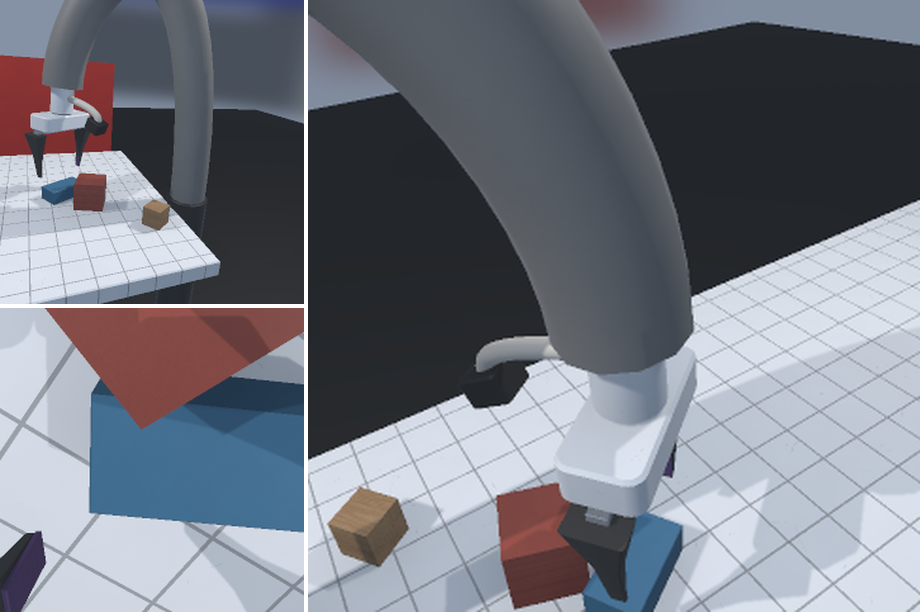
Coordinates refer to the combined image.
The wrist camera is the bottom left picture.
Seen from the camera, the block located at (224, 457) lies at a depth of 15.6 cm.
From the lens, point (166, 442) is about 15.6 cm away.
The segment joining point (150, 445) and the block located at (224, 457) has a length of 2.4 cm.
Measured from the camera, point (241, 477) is 15.9 cm away.
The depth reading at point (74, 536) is 21.6 cm.
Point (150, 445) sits 15.7 cm from the camera.
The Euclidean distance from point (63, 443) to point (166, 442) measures 5.4 cm.
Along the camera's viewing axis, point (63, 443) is 19.4 cm out.
